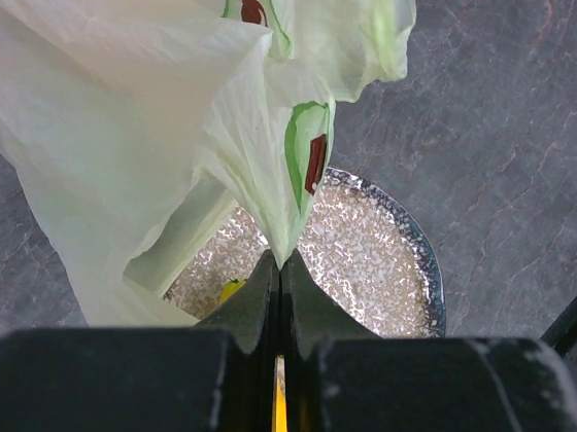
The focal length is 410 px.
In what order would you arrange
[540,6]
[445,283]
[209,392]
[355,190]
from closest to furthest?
1. [209,392]
2. [355,190]
3. [445,283]
4. [540,6]

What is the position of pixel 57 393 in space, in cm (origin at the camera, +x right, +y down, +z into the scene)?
(-1.8, 1.3, 3.0)

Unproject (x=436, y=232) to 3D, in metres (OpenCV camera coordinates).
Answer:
(0.156, 0.018, 0.426)

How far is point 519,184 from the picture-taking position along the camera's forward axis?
468 mm

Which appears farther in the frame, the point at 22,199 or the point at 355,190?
the point at 355,190

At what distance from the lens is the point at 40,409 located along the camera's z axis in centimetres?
3.0

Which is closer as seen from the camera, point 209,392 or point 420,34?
point 209,392

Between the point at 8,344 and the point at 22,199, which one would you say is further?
the point at 22,199

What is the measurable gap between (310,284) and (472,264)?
1.253 feet

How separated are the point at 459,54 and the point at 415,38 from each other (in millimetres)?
59

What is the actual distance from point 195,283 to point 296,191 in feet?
0.76

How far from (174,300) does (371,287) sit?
0.18 m

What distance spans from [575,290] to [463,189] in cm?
19.2

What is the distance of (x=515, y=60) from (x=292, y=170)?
0.49 metres

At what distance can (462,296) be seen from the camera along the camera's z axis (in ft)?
1.40

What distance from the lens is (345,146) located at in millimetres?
404

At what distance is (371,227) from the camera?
39.1 cm

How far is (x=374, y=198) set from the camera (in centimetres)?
38.9

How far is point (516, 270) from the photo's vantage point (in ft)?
1.49

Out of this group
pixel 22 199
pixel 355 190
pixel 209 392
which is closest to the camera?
pixel 209 392

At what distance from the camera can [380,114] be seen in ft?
1.38

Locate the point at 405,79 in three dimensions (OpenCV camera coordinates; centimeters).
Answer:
(12.7, -14.8, 43.5)

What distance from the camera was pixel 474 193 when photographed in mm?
447
